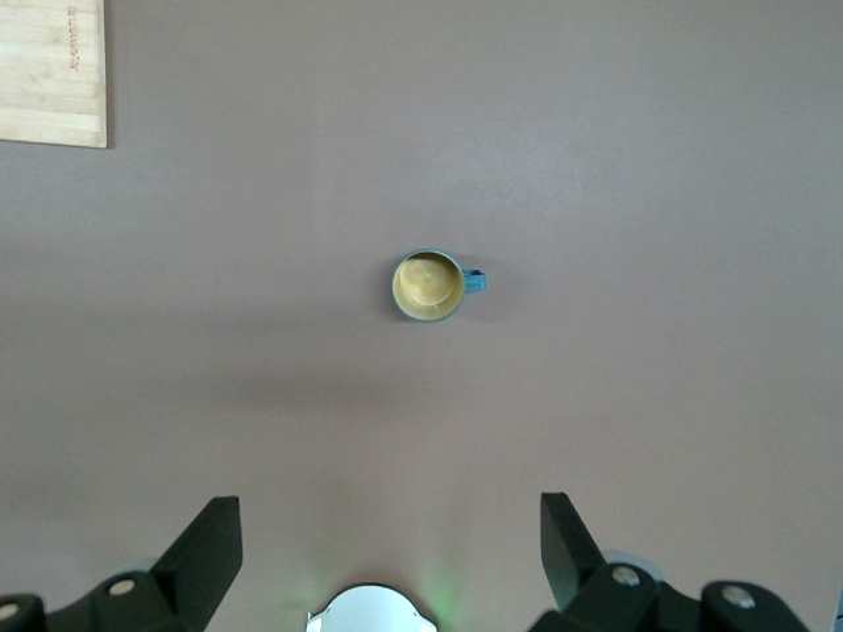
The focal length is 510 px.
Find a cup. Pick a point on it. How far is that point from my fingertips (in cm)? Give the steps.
Where the fingertips would meet: pixel (391, 503), depth ≈ 16.4 cm
Cup: pixel (431, 286), depth ≈ 63.7 cm
Forward = object depth − fingertip depth = 63.7 − 16.4 = 47.3 cm
Right of the fingertips ≈ 1.9 cm
Down from the fingertips ≈ -9.9 cm
Total distance = √(forward² + right² + down²) = √(47.3² + 1.9² + (-9.9)²) = 48.4 cm
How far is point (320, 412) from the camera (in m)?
0.687
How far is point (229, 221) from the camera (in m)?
0.645
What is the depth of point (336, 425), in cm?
69.0
